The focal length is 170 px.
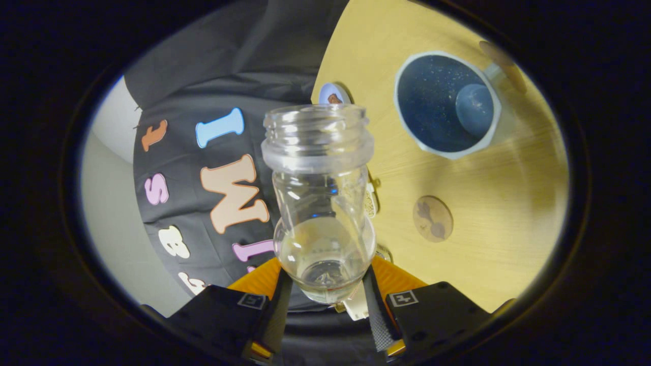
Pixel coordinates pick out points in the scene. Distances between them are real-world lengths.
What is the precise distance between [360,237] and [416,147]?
0.201 m

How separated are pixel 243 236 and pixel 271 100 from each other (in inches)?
29.21

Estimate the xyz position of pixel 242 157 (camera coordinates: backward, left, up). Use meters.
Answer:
(-0.649, 0.387, 0.163)

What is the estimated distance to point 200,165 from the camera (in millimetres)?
612

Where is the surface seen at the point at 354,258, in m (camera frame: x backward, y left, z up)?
(-0.091, -0.015, -0.047)

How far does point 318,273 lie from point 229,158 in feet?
2.433

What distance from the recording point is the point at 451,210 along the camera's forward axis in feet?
0.611

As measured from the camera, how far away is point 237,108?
2.089 feet

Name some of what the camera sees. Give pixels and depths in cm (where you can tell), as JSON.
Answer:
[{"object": "wooden table", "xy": [508, 203]}, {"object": "round brown coaster", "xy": [432, 218], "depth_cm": 22.3}, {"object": "dark blue cup", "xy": [437, 101]}, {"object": "clear plastic bottle", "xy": [319, 203]}]

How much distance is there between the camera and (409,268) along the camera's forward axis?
29.4 cm

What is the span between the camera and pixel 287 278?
4.06 inches

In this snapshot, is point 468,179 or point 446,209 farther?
point 446,209

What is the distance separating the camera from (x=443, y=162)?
18.3 cm

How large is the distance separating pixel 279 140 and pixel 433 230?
26.5 cm

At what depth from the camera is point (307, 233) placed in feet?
0.274

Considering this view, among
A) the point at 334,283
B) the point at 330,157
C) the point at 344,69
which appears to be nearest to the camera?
the point at 330,157

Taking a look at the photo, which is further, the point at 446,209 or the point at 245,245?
the point at 245,245

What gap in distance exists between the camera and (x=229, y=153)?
639mm
